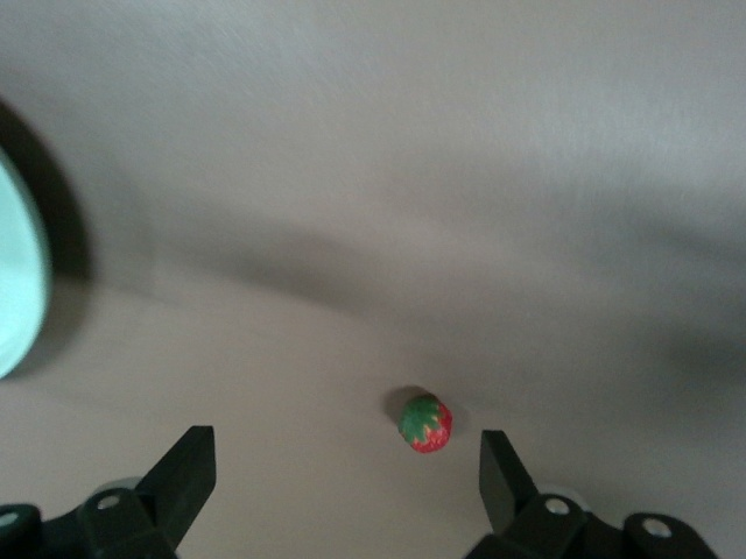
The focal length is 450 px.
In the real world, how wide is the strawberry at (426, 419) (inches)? 1.3 in.
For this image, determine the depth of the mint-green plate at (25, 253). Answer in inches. 9.9 in.
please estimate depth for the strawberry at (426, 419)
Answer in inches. 10.5 in.
